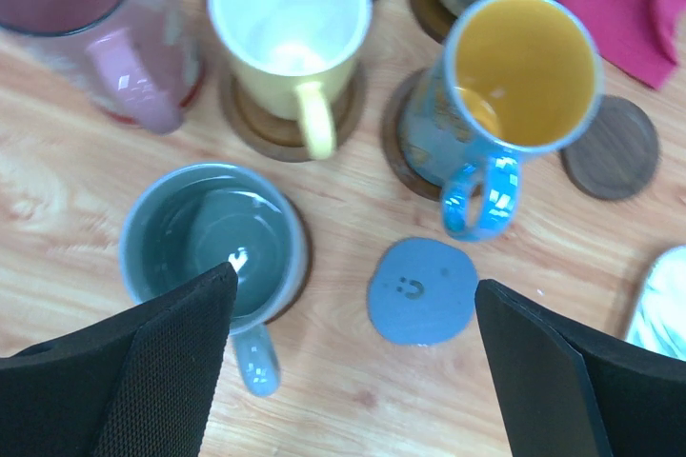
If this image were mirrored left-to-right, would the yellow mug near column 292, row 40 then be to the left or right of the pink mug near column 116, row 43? left
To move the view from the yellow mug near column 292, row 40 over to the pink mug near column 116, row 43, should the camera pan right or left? left
